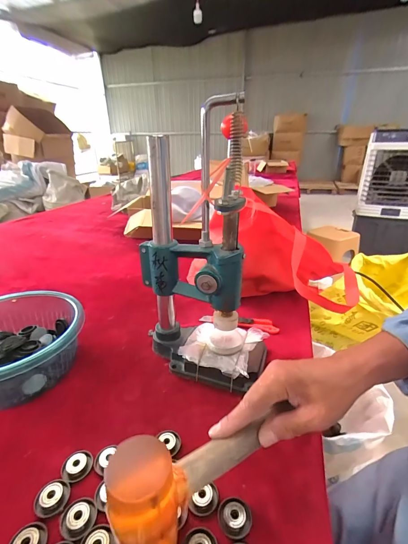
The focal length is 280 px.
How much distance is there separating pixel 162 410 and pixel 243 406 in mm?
167

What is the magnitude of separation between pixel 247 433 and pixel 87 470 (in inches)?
7.52

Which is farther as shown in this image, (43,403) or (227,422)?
(43,403)

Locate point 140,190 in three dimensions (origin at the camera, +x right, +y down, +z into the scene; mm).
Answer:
(-336, -433, 1459)

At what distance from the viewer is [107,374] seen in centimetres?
45.4

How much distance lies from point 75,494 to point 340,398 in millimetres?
295

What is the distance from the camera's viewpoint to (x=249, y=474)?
12.28 inches

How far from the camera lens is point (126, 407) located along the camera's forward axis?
407mm

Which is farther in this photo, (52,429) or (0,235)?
(0,235)

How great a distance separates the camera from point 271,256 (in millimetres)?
653

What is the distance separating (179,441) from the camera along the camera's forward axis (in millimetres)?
346

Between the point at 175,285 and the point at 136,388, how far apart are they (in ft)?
0.570

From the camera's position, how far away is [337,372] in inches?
11.31

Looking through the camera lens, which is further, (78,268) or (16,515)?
(78,268)

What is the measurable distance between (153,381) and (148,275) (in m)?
0.173

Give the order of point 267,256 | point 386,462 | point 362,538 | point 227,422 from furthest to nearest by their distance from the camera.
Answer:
point 267,256
point 386,462
point 362,538
point 227,422

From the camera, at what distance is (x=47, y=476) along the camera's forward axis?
12.35 inches

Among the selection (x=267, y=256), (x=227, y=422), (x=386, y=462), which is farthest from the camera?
(x=267, y=256)

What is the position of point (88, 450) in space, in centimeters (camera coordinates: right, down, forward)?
(-14.1, 21.8, 33.7)

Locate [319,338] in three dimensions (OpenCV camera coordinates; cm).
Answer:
(51.6, 29.8, 122.6)

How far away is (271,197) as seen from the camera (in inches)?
69.45

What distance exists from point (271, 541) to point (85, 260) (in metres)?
0.807

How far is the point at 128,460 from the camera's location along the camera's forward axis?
0.219 meters
